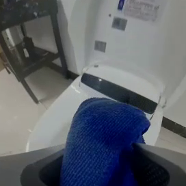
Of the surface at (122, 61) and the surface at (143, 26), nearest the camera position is the surface at (143, 26).
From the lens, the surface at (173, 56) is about 286 mm away.
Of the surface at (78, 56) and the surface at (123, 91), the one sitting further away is the surface at (78, 56).
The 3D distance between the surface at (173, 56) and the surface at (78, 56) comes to 415 mm.
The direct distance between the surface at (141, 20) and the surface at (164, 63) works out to 177 mm.
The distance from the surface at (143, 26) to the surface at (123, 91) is 253 mm.
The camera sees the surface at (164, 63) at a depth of 319 mm.
